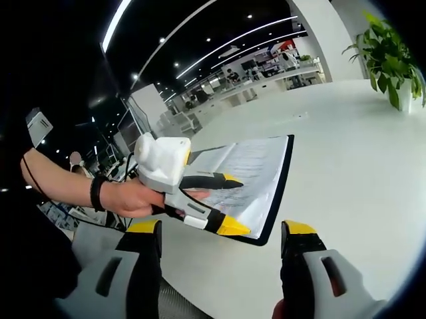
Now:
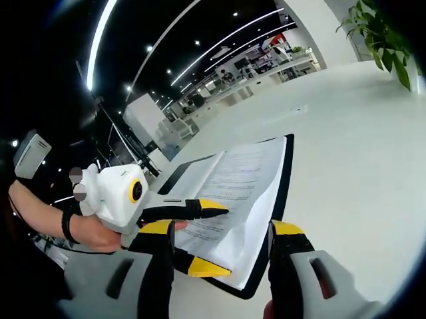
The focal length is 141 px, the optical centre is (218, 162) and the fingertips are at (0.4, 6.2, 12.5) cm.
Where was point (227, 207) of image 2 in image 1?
[242, 182]
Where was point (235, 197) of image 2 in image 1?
[248, 175]
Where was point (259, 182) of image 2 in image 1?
[267, 166]
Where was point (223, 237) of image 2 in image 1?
[243, 204]
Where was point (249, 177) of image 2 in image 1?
[259, 162]
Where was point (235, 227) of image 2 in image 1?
[250, 196]
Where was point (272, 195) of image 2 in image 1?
[277, 176]
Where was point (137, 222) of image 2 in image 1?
[179, 186]
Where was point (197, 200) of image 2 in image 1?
[221, 174]
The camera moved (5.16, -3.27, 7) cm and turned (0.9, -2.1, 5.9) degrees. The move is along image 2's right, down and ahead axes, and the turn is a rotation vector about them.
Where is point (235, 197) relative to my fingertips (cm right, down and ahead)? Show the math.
Match in image 1: (248, 175)
Lens distortion: small
With the camera's turn undone = (248, 175) rotated by (-0.9, 2.1, -5.9) degrees = (255, 174)
Parallax in y = 174 - 197 = -23 px
Pixels from centre = 174 - 162 = 12 px
Depth = (focal length · move down - pixels from centre · move ahead) / parallax = (141 · (-3.27) - 12 · 7) / (-23) = (-461.07 - 84) / (-23) = -545.07 / (-23) = 23.7 cm
Right of the camera ≈ 3.0 cm
Down from the camera ≈ 6.1 cm
From the fingertips = (right, down, depth) - fingertips = (3.0, 6.1, 23.7) - (0.4, 6.2, 12.5) = (2.6, -0.1, 11.2) cm
Between the fingers? no
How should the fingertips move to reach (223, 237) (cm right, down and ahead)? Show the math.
Match in image 1: (243, 204)
Lens distortion: too large to triangulate
Depth ≈ 17.5 cm
Right of the camera ≈ 0.7 cm
Down from the camera ≈ 10.4 cm
From the fingertips = (right, down, depth) - fingertips = (0.7, 10.4, 17.5) - (0.4, 6.2, 12.5) = (0.3, 4.2, 5.0) cm
Between the fingers? no
